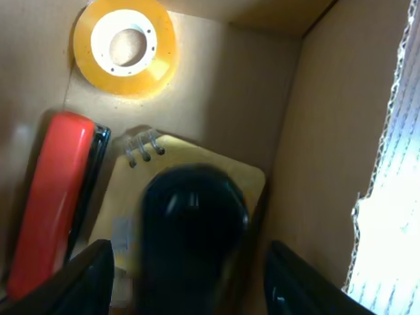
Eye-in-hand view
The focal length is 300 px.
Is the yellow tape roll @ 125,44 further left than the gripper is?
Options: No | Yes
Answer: Yes
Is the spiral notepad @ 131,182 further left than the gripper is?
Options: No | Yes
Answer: Yes
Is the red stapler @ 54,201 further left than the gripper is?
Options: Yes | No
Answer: Yes
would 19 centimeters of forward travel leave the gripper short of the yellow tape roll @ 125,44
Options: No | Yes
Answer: No
